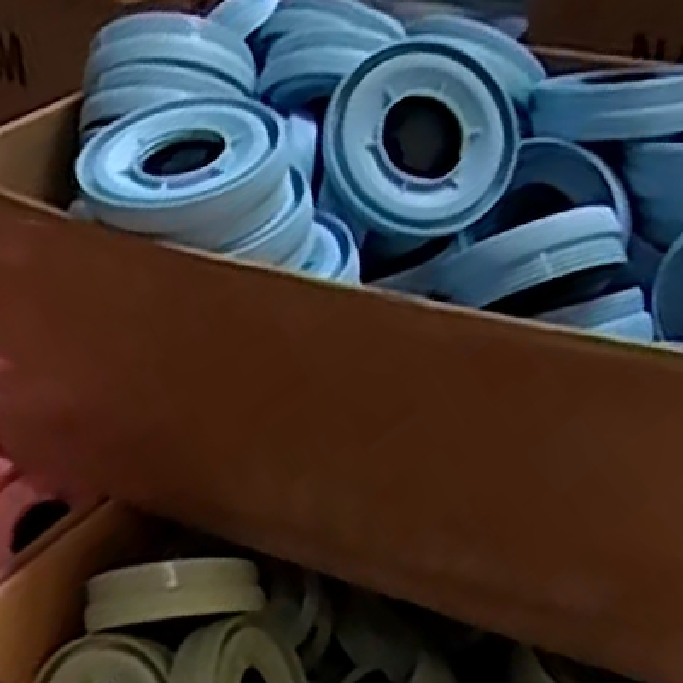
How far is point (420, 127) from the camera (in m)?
0.836
